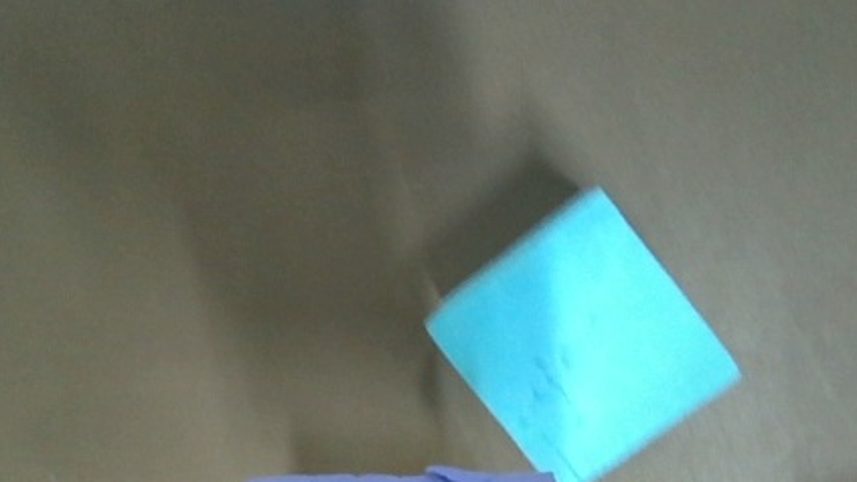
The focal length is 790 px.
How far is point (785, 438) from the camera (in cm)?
26.6
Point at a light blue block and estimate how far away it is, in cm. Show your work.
Position in the image: (576, 337)
Edge pixels: (508, 251), (653, 439)
Size in pixels = √((653 − 508)² + (439 − 251)²) = 237 px
Actual size ≈ 6.3 cm
Distance = focal length × actual size ÷ size in pixels = 790 × 6.3 ÷ 237 = 21.0 cm
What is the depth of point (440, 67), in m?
0.250
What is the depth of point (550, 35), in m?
0.246
